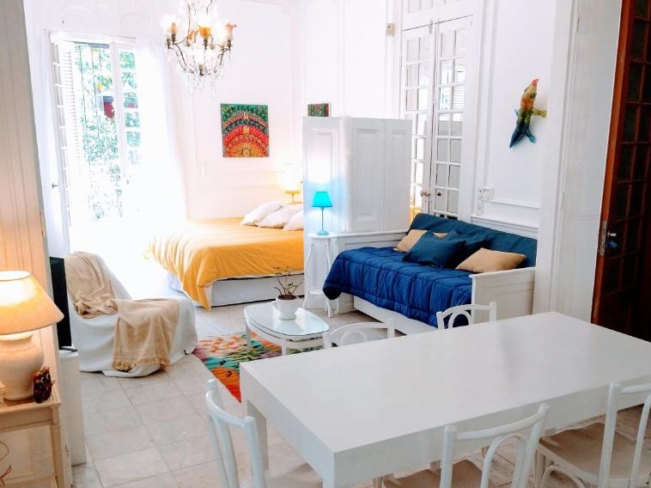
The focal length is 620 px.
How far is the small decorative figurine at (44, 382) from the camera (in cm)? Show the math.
Opposite edges: (43, 366), (43, 402)
True size ≈ 14.7 cm
Size in pixels = 402 − 366 = 36 px
Depth = focal length × true size ÷ size in pixels = 620 × 14.7 ÷ 36 = 253.2 cm
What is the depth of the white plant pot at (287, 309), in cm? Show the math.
Opposite edges: (274, 305), (300, 305)
True size ≈ 18.2 cm
Size in pixels = 300 − 274 = 26 px
Depth = focal length × true size ÷ size in pixels = 620 × 18.2 ÷ 26 = 434.0 cm
